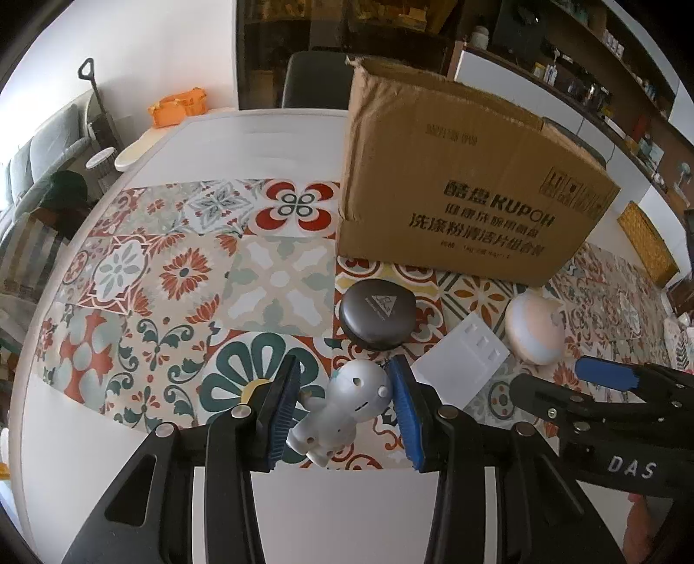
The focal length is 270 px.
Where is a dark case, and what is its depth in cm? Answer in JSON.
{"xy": [376, 315], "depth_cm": 17.5}
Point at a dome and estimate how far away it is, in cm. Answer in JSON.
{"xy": [535, 329], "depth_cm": 17.8}
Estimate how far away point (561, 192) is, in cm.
14.0
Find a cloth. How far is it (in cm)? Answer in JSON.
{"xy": [173, 269], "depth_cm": 21.1}
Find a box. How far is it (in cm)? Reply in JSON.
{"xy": [456, 181], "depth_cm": 15.4}
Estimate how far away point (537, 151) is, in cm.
12.0
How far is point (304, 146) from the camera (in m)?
0.354
